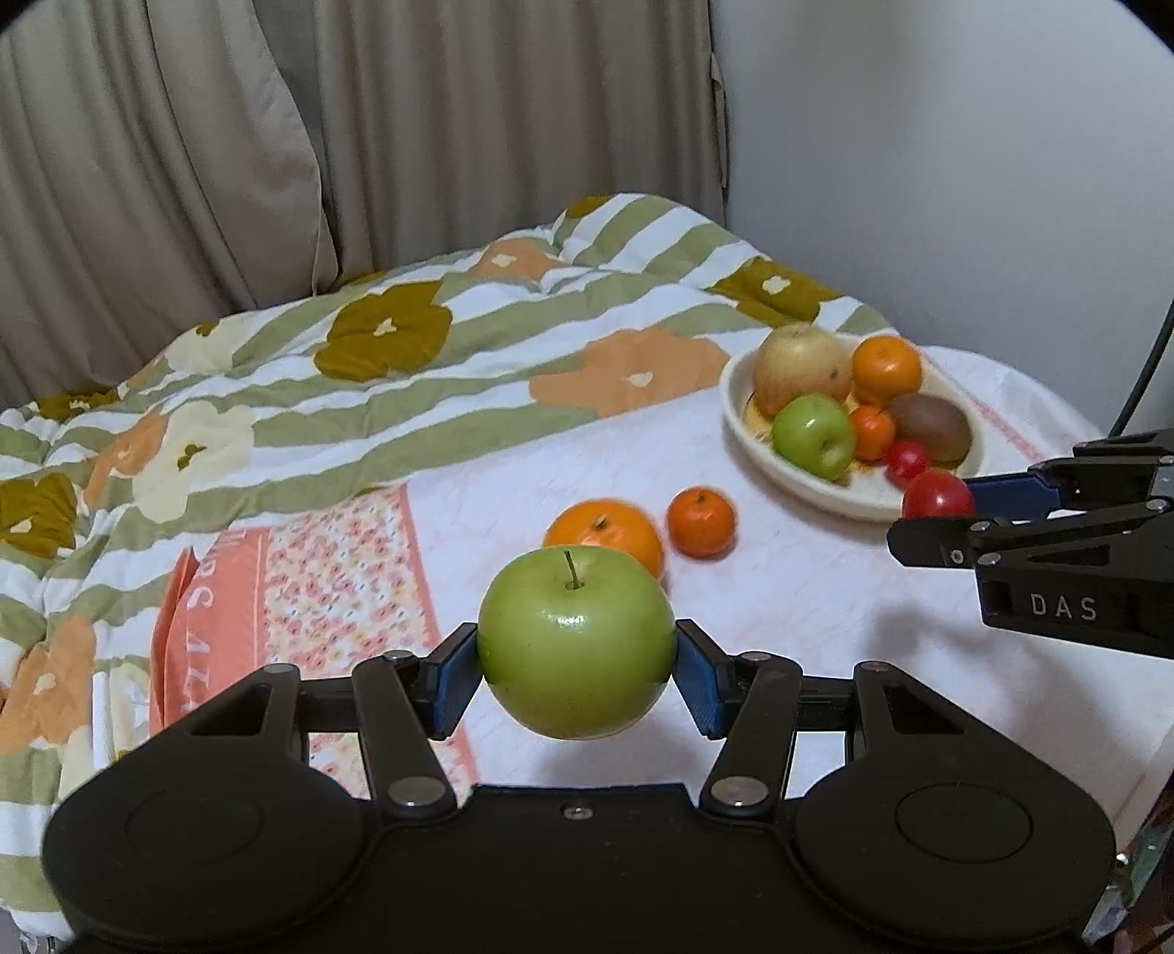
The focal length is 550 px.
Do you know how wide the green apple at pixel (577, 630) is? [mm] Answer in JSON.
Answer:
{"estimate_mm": 49}
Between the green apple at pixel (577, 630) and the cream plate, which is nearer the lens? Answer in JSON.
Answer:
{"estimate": "green apple"}
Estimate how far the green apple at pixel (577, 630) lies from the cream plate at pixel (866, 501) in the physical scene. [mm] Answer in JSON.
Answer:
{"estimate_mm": 219}
